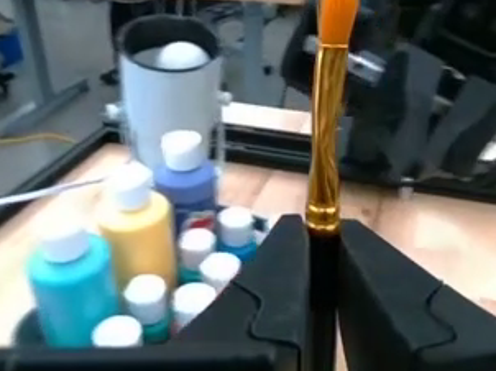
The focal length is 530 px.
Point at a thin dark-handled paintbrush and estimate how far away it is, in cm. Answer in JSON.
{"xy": [340, 0], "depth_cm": 9.3}
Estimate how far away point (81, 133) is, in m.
2.614
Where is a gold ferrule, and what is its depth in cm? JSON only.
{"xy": [329, 73], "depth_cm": 9.6}
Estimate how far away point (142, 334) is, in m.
0.323
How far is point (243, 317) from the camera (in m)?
0.066
